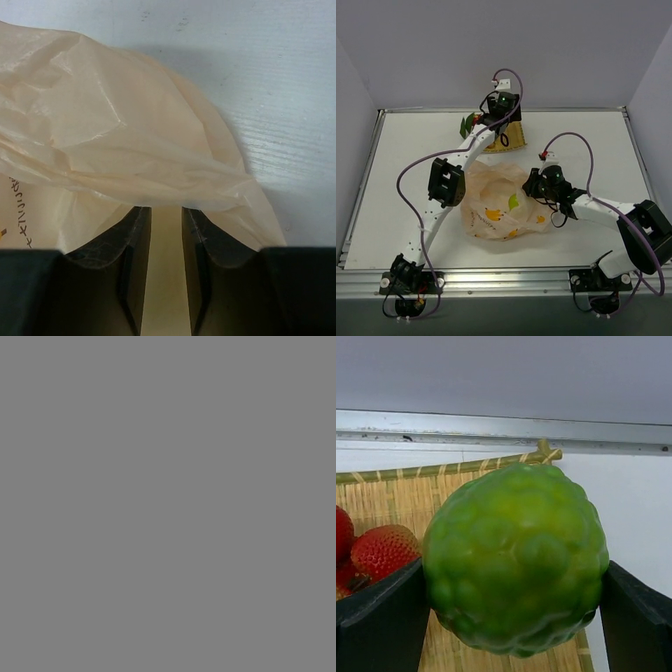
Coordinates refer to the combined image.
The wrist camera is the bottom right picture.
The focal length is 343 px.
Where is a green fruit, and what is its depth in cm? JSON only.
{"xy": [516, 557], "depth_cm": 10.4}
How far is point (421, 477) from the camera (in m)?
0.281
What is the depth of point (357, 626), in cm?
8.1
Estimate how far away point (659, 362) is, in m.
0.254
